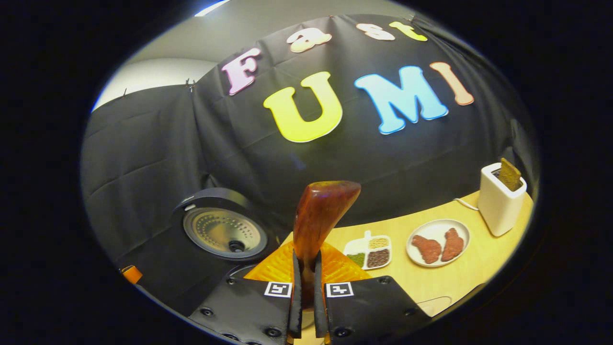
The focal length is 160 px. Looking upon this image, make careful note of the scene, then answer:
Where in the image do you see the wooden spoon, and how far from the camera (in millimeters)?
[319,218], 83 millimeters

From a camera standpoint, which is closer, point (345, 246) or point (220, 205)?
point (220, 205)

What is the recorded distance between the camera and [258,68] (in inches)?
25.33

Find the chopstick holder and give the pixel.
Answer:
[500, 203]

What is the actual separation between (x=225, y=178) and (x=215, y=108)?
1.738 feet

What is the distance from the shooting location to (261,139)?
2.398ft

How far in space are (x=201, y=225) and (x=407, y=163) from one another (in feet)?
2.46

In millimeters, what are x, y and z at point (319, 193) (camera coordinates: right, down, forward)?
(6, 11, 80)

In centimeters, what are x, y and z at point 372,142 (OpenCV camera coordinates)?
(26.6, -15.4, 58.4)

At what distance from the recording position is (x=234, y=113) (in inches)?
29.49

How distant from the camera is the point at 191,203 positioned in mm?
222

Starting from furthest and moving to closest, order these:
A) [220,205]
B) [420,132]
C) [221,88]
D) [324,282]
[221,88]
[420,132]
[220,205]
[324,282]

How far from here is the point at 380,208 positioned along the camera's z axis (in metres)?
0.65

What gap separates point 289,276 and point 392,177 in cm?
64.5

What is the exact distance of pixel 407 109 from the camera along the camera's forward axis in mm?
495

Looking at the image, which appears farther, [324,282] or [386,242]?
[386,242]

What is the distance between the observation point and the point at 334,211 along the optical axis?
0.08 meters

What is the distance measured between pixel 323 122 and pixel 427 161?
50.7 centimetres

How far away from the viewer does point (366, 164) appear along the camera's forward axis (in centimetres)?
61.7
